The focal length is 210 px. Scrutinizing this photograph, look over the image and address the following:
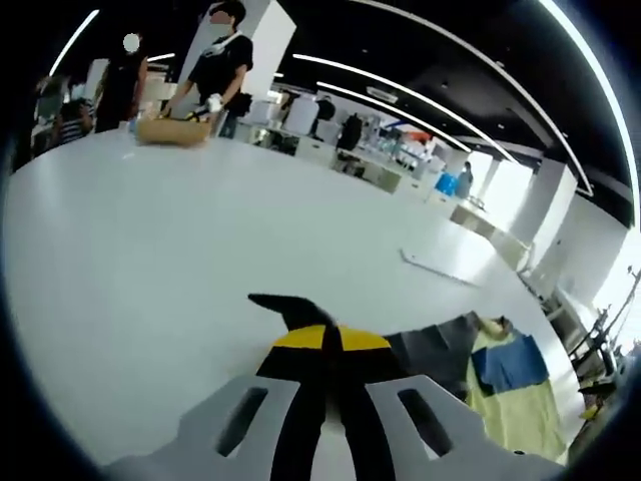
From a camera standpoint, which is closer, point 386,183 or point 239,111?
point 239,111

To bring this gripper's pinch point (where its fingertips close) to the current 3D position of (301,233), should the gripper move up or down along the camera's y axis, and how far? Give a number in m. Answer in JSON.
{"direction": "up", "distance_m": 0.058}

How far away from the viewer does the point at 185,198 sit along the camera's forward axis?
35.6 centimetres

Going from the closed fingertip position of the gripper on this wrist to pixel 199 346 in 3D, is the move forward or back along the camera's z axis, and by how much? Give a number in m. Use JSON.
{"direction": "forward", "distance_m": 0.034}

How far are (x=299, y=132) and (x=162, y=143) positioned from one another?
1.729 metres

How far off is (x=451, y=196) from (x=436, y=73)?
258.3cm

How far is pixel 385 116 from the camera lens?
215.10 inches

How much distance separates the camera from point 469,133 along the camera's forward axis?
187.69 inches

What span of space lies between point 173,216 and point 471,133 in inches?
272.99

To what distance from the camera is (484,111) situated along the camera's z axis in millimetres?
2990

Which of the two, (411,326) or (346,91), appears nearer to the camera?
(411,326)

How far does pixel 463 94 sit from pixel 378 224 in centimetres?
441.4

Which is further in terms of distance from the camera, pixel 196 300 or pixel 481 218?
pixel 481 218

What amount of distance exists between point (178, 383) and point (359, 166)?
5.097 m

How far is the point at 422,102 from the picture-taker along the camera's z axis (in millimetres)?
4331

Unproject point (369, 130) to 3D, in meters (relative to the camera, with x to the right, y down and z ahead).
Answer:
(1.167, -3.178, 5.685)

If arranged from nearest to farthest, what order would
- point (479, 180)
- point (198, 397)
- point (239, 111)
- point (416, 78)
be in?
point (198, 397) → point (239, 111) → point (416, 78) → point (479, 180)

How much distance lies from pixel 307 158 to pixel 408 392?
2.428 metres

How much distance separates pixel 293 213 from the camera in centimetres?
45.9

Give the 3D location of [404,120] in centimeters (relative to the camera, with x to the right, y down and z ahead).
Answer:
(224.2, -353.1, 544.6)

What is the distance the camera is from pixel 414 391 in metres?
0.061

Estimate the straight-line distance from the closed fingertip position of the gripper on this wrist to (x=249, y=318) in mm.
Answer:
129

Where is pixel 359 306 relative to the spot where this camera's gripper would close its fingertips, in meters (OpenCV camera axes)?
(0.044, 0.046, 0.165)

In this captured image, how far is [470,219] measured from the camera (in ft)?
8.585

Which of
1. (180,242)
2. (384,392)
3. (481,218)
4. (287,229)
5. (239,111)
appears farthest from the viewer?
(481,218)

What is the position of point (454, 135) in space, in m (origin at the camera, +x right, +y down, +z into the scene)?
(3.865, -3.170, 5.233)

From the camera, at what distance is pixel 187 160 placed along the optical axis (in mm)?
523
